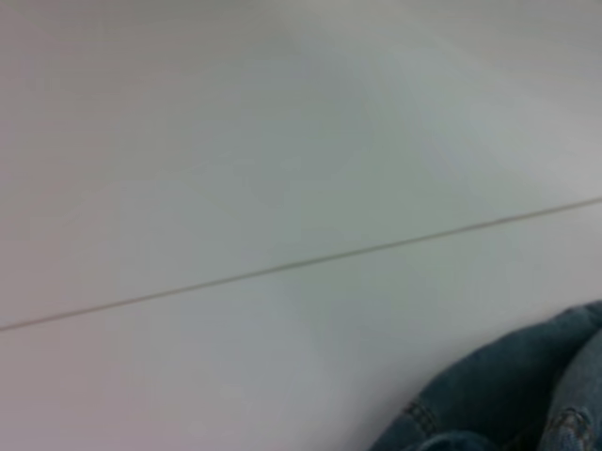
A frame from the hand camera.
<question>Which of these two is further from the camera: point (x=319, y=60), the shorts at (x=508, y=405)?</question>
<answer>Point (x=319, y=60)</answer>
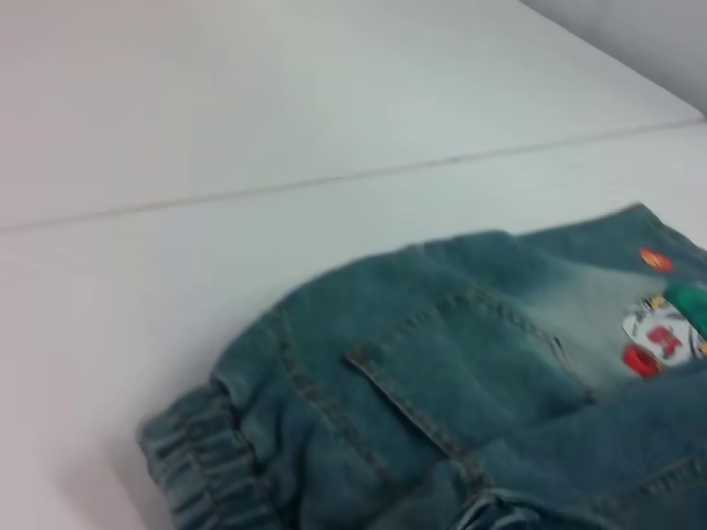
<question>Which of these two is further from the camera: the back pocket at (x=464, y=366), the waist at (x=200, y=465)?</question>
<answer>The back pocket</answer>
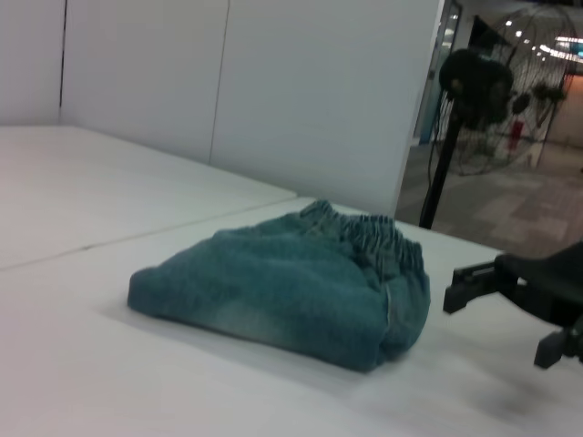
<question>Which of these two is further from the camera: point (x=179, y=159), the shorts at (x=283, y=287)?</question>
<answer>Point (x=179, y=159)</answer>
